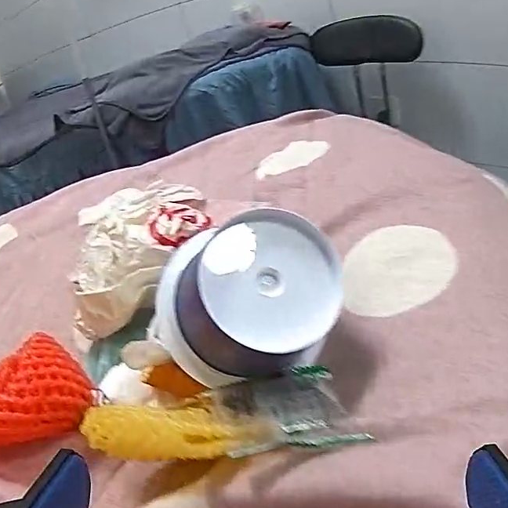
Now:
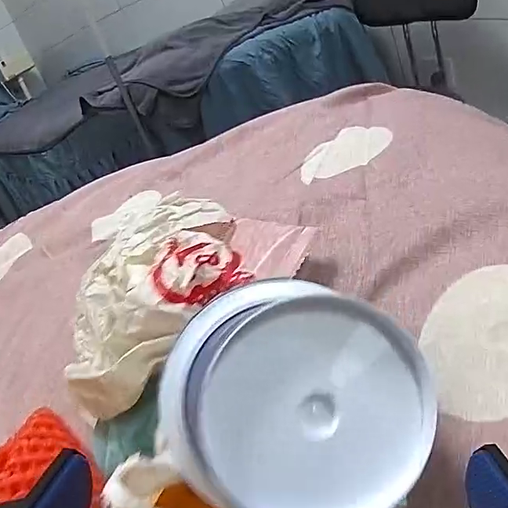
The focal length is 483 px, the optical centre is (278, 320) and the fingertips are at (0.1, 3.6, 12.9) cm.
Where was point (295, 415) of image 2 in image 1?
[255, 283]
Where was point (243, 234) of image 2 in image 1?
[212, 208]
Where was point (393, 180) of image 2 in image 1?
[326, 175]
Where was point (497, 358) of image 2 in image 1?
[393, 280]
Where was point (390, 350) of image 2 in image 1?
[315, 249]
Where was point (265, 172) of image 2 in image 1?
[227, 173]
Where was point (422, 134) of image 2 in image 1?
[352, 145]
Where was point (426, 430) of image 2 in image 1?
[336, 296]
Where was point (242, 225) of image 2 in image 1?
[211, 203]
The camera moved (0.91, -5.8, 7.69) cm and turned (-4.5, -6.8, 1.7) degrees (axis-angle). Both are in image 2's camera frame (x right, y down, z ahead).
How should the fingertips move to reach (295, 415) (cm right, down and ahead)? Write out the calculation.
Match in image 1: (255, 283)
Lens distortion: small
Without the rotation = (255, 283) rotated by (4.5, 6.8, -1.7) degrees = (311, 244)
Parallax in y = 244 − 415 = -171 px
Pixels from centre = 244 − 320 = -76 px
Depth = (focal length × move down − pixels from centre × move ahead) / parallax = (483 × (-5.8) − (-76) × 7.69) / (-171) = (-2801.4 − (-584.44)) / (-171) = -2216.96 / (-171) = 13.0 cm
Right of the camera = (x − centre x) × depth / focal length = (295 − 278) × 13.0 / 483 = 0.5 cm
Down from the camera = (y − centre y) × depth / focal length = (415 − 320) × 13.0 / 483 = 2.6 cm
Offset = (right, down, depth) − fingertips = (0.5, 2.6, 13.0) − (0.1, 3.6, 12.9) = (0.4, -1.0, 0.1) cm
Would the fingertips close on that exact spot? maybe
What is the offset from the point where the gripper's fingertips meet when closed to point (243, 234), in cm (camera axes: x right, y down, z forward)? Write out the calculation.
Match in image 1: (212, 208)
Lens distortion: small
Without the rotation = (212, 208) rotated by (4.5, 6.8, -1.7) degrees = (265, 170)
Parallax in y = 170 − 234 = -64 px
Pixels from centre = 170 − 320 = -150 px
Depth = (focal length × move down − pixels from centre × move ahead) / parallax = (483 × (-5.8) − (-150) × 7.69) / (-64) = (-2801.4 − (-1153.5)) / (-64) = -1647.9 / (-64) = 25.7 cm
Right of the camera = (x − centre x) × depth / focal length = (243 − 278) × 25.7 / 483 = -1.9 cm
Down from the camera = (y − centre y) × depth / focal length = (234 − 320) × 25.7 / 483 = -4.6 cm
Offset = (right, down, depth) − fingertips = (-1.9, -4.6, 25.7) − (0.1, 3.6, 12.9) = (-2.0, -8.2, 12.8) cm
Would the fingertips close on that exact spot? no
